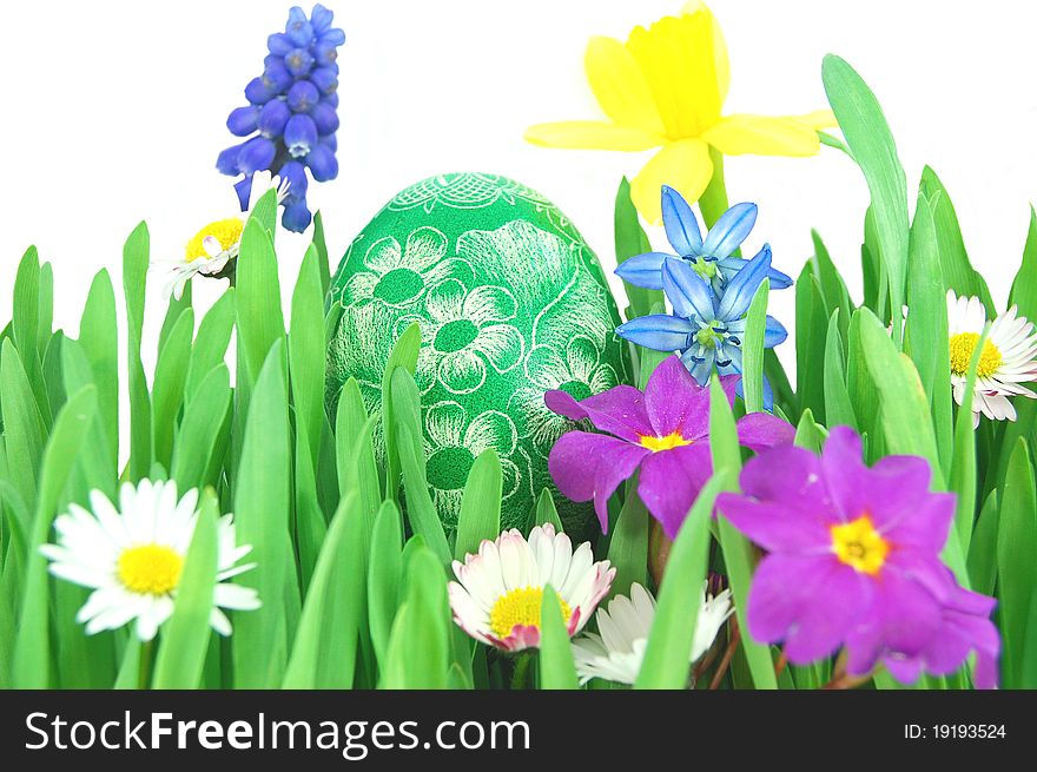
1. How far does the daffodil petal near column 590, row 136 lie from the point of view of this shot?
About 27.5cm.
2. Estimate depth: the purple flower petal near column 806, row 604.
About 18.2cm.
3. which one is more distant the green easter egg or the surface at column 682, row 469
The green easter egg.
4. What's the depth to the green leaf near column 266, row 533?
About 20.8cm.
5. Between the white daisy near column 141, row 558 and the green easter egg near column 480, row 329, what's the distance?
About 7.4cm.
6. If I'm looking through this camera, how far away is the white daisy near column 141, row 558?
About 20.0cm.
7. Which object has the greater depth, the surface at column 374, row 323 or the surface at column 765, row 470?
The surface at column 374, row 323.
